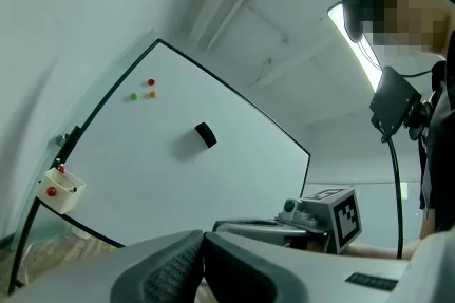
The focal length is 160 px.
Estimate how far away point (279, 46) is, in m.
2.052
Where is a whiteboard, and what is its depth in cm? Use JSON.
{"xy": [184, 167], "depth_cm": 62.4}
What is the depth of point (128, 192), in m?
0.535
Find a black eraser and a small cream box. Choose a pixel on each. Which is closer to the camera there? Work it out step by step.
Black eraser: at (204, 133), depth ≈ 64.1 cm
Small cream box: at (62, 190), depth ≈ 37.1 cm
Depths: 37.1 < 64.1
Closer: small cream box
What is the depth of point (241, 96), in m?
0.779
